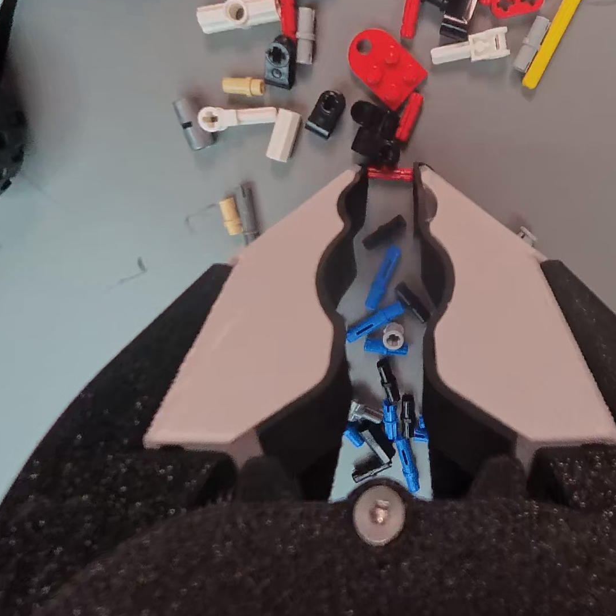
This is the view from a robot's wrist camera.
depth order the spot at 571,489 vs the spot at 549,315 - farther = spot at 549,315
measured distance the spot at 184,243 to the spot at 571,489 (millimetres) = 145
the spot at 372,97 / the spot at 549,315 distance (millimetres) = 94
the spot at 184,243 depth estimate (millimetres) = 173
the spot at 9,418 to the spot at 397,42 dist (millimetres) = 207
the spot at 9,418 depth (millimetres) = 220
